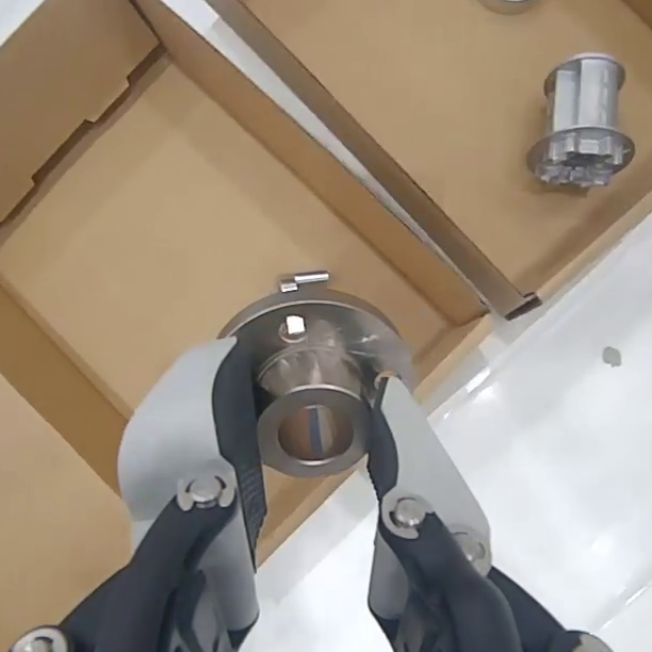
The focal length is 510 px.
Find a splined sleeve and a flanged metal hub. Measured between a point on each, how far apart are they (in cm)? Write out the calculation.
Splined sleeve: pixel (583, 128), depth: about 27.3 cm
Flanged metal hub: pixel (344, 323), depth: about 13.7 cm
Gap in the image plane: about 19.5 cm
Depth gap = 27.3 - 13.7 = 13.6 cm
Distance = sqrt(gap in the image plane^2 + depth gap^2) = sqrt(19.5^2 + 13.6^2) = 23.8 cm
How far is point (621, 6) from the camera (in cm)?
31.1
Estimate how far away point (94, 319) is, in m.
0.36
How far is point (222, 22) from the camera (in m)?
0.35
